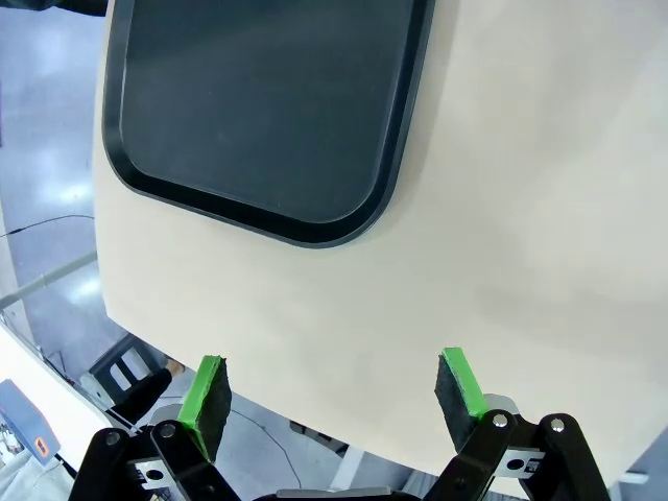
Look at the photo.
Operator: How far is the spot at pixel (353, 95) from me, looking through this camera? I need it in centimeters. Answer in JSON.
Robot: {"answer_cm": 21.5}
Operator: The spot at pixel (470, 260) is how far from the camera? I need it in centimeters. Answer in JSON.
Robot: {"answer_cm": 22.8}
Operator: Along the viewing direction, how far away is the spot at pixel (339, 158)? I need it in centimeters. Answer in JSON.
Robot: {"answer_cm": 23.3}
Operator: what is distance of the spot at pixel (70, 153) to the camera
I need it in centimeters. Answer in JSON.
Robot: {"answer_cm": 156.8}
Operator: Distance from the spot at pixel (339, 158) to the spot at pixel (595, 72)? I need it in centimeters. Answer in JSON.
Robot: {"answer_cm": 16.8}
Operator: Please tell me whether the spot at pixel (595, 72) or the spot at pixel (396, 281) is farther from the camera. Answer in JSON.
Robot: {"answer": "spot at pixel (396, 281)"}
